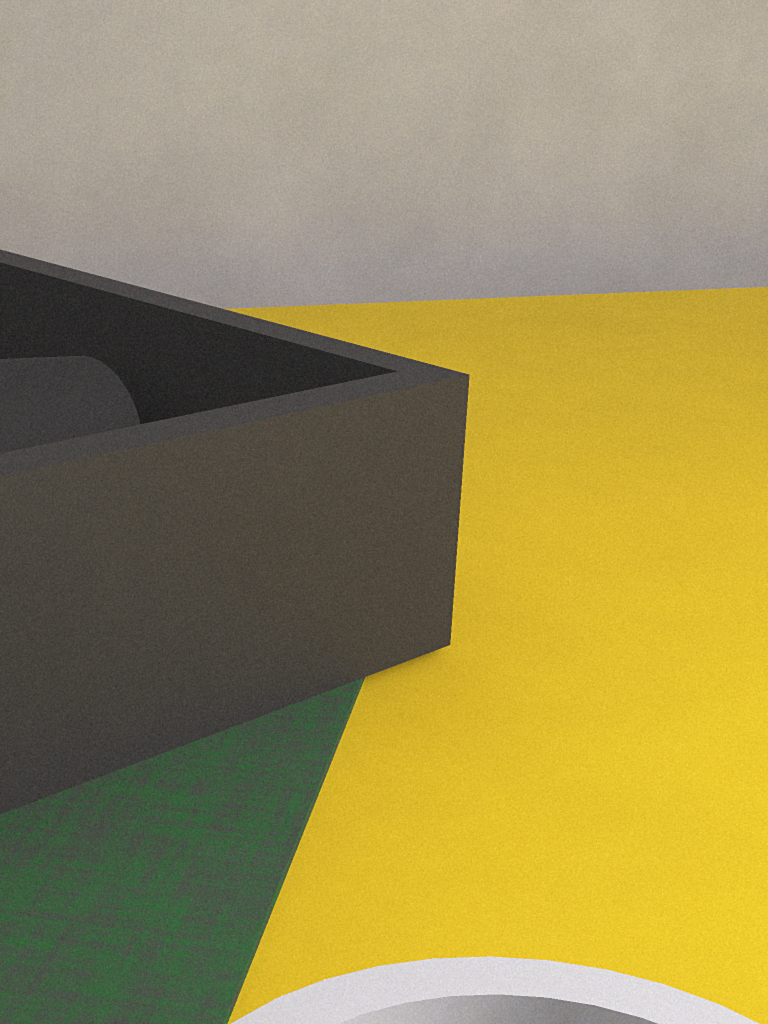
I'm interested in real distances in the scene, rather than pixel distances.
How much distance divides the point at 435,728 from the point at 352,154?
588 mm

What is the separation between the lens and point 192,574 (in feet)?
1.334

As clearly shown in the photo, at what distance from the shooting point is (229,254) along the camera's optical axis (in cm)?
96.3

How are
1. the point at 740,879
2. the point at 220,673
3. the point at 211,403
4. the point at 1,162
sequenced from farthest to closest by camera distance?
the point at 1,162 > the point at 211,403 > the point at 220,673 > the point at 740,879

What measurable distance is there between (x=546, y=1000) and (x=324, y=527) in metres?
0.202

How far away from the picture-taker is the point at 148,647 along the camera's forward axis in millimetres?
402

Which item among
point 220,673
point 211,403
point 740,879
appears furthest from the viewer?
point 211,403

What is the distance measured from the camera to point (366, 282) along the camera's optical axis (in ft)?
3.287

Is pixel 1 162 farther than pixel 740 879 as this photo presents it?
Yes

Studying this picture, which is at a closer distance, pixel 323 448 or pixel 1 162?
pixel 323 448

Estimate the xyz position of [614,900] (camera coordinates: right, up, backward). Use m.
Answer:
(0.047, -0.079, -0.368)

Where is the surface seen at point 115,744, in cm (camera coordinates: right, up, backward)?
(-6.0, -5.2, -40.2)

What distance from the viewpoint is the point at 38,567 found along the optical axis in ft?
1.224

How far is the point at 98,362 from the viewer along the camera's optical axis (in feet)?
1.685

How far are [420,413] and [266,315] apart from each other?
441 mm

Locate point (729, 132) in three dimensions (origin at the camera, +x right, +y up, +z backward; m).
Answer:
(0.206, 0.226, -1.073)

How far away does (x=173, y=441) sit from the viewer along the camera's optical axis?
0.392m

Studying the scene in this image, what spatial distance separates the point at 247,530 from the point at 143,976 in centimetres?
12.0

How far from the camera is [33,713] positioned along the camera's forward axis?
0.382 metres

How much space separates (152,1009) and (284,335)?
0.222 meters

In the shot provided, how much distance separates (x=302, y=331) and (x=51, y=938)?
211 millimetres

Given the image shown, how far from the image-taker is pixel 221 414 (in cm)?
41.3
